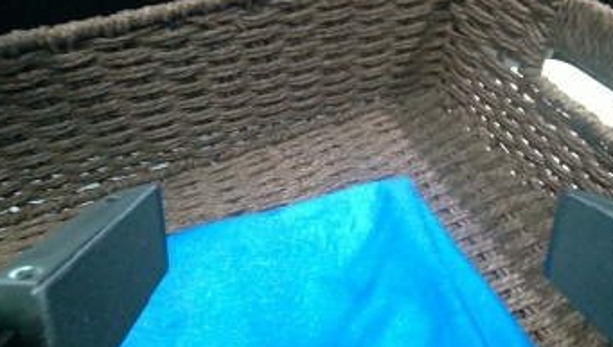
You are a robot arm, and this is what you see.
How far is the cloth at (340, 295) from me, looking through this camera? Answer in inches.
~7.9 inches
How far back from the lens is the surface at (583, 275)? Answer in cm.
~7.3 centimeters
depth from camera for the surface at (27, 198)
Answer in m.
~0.260 meters
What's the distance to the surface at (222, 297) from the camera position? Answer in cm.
~20.6 centimeters
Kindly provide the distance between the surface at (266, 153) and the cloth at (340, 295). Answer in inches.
~5.1 inches
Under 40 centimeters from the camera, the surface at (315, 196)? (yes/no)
yes
